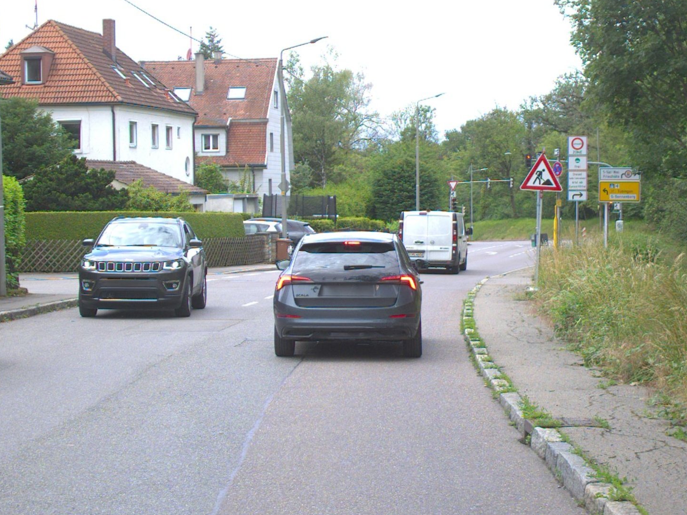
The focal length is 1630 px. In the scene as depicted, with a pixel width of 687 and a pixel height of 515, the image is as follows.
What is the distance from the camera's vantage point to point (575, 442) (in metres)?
10.9

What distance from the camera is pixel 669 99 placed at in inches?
1589

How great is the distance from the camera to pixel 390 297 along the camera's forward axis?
1785 centimetres

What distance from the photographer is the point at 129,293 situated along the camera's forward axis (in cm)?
2570

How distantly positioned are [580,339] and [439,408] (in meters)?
6.11

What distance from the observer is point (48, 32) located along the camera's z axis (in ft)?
251

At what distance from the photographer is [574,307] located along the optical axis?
2405 cm

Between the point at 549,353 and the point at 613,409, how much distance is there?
5830 mm

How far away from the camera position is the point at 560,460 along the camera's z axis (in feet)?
35.0

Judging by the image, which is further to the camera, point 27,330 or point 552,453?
point 27,330

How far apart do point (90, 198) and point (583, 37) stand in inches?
910

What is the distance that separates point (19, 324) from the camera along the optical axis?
2487 cm

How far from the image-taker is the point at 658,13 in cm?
3661

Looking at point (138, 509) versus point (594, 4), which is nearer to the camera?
point (138, 509)

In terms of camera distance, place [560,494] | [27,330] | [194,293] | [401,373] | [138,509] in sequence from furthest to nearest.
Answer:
[194,293]
[27,330]
[401,373]
[560,494]
[138,509]

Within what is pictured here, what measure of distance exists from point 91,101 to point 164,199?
1527cm

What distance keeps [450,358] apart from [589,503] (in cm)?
1007

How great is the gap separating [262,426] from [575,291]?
12668mm

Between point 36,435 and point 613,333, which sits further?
point 613,333

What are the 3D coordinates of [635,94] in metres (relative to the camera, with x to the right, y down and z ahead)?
(6.87, -3.81, 38.24)

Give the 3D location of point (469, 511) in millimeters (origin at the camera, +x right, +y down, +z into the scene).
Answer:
(714, 1426, 9187)

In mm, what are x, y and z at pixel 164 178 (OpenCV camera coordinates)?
(-7306, -3221, 66197)

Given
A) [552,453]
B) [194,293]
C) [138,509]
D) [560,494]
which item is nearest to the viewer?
[138,509]
